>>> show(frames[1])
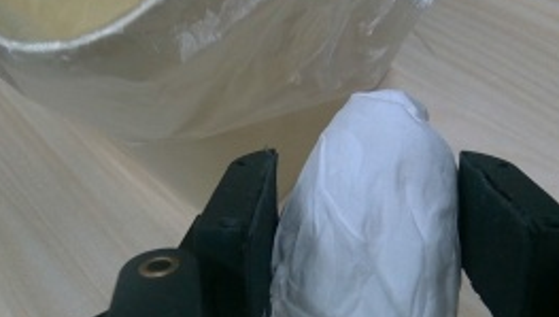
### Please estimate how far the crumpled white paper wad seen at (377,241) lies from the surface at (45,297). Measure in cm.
20.8 cm

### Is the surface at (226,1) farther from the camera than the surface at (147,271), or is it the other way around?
the surface at (226,1)

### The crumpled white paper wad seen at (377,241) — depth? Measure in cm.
8.4 cm

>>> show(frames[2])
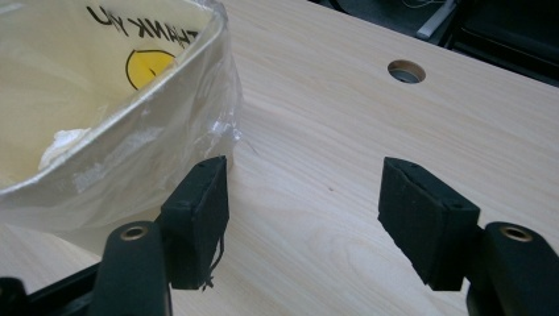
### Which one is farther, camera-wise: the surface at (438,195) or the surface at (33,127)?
the surface at (33,127)

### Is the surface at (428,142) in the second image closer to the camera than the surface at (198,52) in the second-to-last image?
no

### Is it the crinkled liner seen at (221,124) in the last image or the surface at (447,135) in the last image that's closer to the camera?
the crinkled liner seen at (221,124) in the last image

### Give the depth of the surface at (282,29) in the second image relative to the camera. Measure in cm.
43.0 cm

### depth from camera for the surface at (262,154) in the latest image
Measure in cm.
29.6 cm

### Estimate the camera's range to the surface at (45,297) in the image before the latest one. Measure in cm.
23.7 cm

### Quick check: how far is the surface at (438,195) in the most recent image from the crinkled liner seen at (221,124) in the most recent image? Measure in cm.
15.2 cm

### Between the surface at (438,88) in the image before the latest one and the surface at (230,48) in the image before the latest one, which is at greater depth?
the surface at (438,88) in the image before the latest one

